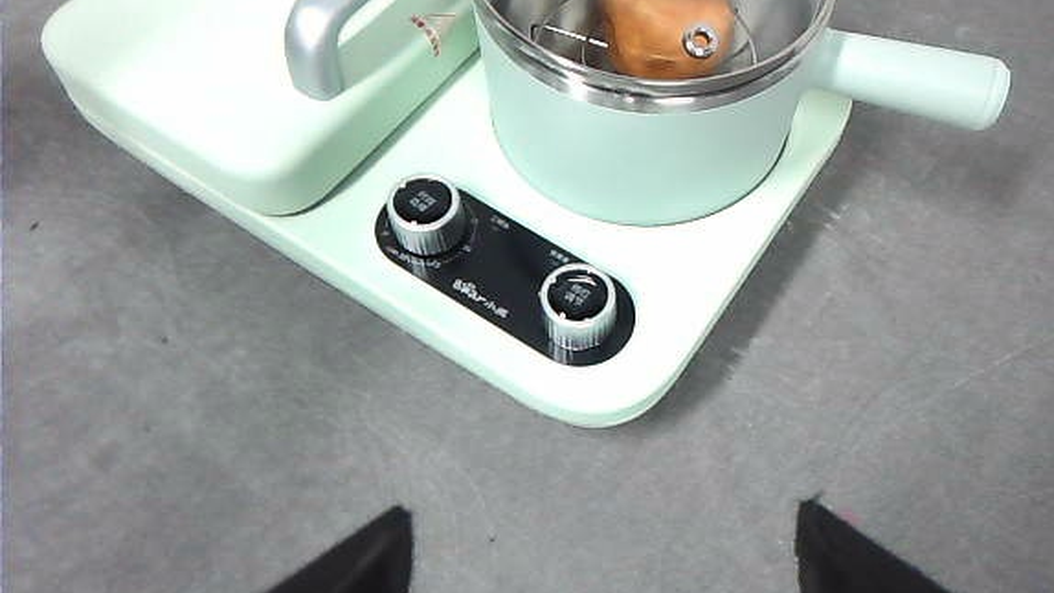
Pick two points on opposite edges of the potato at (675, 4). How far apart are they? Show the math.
True size: about 5.8 cm
Endpoints: (601, 4), (729, 4)
Apparent size = 729 - 601 = 128 px
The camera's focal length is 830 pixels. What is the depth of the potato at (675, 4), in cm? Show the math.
Distance = focal length * true size / apparent size = 830 * 5.8 / 128 = 37.6 cm
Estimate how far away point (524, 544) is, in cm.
37.9
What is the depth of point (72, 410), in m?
0.40
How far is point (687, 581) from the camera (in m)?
0.37
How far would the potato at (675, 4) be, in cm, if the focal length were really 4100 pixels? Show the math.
Distance = focal length * true size / apparent size = 4100 * 5.8 / 128 = 185.8 cm
